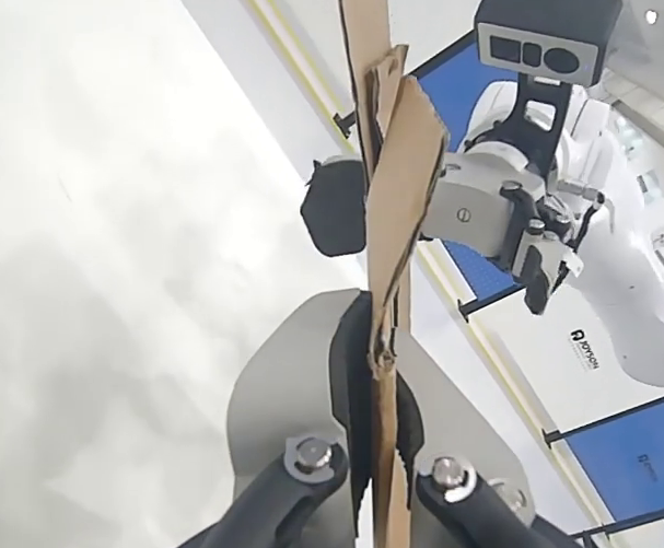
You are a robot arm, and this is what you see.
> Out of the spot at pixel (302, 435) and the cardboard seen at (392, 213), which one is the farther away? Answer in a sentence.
Looking at the spot at pixel (302, 435) and the cardboard seen at (392, 213), the one further back is the cardboard seen at (392, 213).
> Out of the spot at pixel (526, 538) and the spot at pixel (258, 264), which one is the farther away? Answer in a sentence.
Looking at the spot at pixel (526, 538) and the spot at pixel (258, 264), the one further back is the spot at pixel (258, 264).
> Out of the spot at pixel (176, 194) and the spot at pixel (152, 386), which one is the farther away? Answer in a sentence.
Looking at the spot at pixel (176, 194) and the spot at pixel (152, 386), the one further back is the spot at pixel (176, 194).
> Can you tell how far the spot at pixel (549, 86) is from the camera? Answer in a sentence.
Measured from the camera, the spot at pixel (549, 86) is 32.1 cm away.
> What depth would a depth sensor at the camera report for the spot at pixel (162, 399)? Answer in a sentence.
Seen from the camera, the spot at pixel (162, 399) lies at a depth of 31.5 cm.
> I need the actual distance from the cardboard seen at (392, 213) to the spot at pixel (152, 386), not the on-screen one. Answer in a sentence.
The cardboard seen at (392, 213) and the spot at pixel (152, 386) sit about 24.4 cm from each other.
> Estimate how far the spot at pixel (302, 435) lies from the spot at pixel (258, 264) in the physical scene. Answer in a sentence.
Between the spot at pixel (258, 264) and the spot at pixel (302, 435), the distance is 40.2 cm.
